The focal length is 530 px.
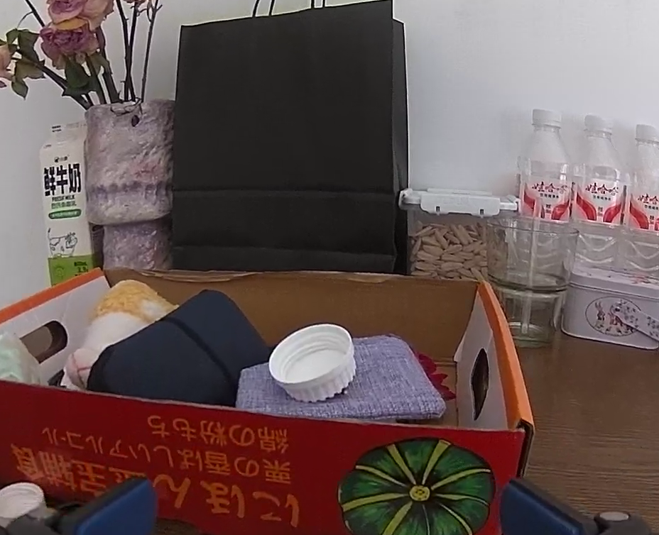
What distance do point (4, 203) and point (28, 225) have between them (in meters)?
0.073

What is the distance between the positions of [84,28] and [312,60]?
0.249m

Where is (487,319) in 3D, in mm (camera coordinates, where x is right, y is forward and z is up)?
(99, 320, -31)

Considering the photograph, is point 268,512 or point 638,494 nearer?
point 268,512

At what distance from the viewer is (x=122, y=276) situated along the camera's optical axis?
446 mm

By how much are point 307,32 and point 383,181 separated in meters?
0.180

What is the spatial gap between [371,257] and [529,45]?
322mm

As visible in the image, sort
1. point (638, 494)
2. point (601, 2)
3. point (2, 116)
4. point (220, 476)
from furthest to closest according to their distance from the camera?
point (2, 116)
point (601, 2)
point (638, 494)
point (220, 476)

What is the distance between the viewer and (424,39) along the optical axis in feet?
1.924

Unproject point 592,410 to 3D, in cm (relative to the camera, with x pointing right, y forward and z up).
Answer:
(18.7, 33.1, -9.5)

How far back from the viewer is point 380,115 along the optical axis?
0.502 metres

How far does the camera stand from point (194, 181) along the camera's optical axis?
0.579 metres

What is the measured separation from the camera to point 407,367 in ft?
0.896

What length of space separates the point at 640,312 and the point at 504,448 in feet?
1.193

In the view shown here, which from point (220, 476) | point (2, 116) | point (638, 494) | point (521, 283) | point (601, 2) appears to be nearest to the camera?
point (220, 476)

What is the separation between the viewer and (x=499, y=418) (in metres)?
0.207

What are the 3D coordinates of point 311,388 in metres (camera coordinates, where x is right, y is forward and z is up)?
(-0.008, 0.236, -0.055)

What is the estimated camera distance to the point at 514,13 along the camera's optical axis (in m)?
0.551

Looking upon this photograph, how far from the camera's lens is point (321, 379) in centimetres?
23.5

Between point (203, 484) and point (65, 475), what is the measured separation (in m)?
0.078

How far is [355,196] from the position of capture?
0.529 metres

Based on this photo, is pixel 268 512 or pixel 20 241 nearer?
pixel 268 512

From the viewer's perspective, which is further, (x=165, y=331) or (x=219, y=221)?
(x=219, y=221)
